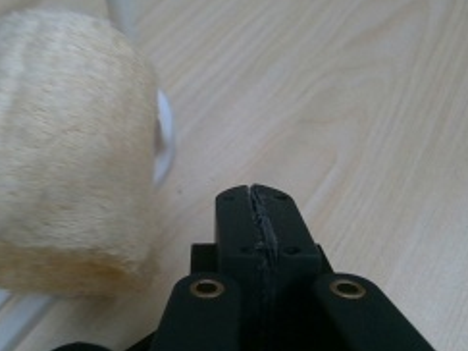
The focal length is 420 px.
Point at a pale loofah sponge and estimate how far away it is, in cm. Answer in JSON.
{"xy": [45, 211], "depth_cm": 10.1}
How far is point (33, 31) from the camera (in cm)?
12.1
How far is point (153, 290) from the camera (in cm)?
15.6
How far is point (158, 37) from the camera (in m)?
0.211
